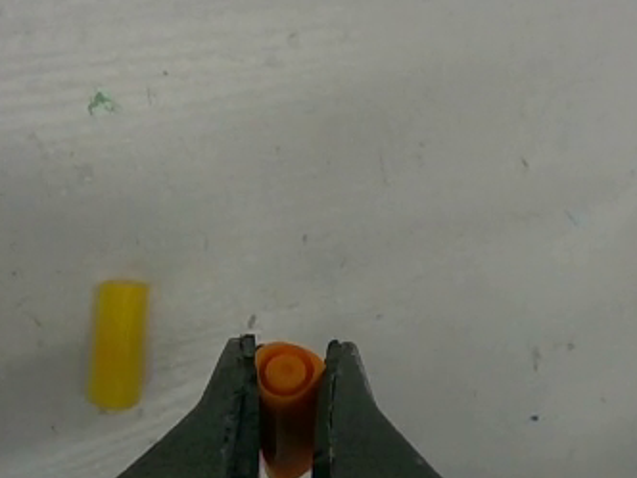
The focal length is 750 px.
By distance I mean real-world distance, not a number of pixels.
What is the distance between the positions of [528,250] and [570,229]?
1.9 centimetres

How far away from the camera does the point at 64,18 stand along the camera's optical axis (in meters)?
0.18

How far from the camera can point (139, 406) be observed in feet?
0.65

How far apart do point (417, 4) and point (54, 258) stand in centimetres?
12.4

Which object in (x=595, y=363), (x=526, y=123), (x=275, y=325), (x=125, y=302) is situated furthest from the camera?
(x=595, y=363)

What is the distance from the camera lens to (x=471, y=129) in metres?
0.23

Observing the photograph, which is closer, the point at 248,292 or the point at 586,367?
the point at 248,292

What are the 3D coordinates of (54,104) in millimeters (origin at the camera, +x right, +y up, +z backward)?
(-64, 32, -183)

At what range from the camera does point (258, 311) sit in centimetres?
20.8

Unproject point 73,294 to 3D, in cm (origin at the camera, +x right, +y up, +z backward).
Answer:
(-6.0, -1.4, -18.8)

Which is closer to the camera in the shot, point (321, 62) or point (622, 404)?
point (321, 62)

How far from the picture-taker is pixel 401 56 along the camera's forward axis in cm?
21.8

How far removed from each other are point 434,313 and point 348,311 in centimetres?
3.0

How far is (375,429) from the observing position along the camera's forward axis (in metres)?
0.10

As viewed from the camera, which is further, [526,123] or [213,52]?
[526,123]

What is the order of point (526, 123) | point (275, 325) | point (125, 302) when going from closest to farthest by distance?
point (125, 302) < point (275, 325) < point (526, 123)

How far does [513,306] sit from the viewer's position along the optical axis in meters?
0.24

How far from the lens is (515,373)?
9.63 inches

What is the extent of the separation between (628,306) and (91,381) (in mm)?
183

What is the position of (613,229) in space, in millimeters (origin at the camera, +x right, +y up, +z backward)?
(103, 3, -256)

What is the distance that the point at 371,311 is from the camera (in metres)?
0.22

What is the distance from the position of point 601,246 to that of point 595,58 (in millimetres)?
64
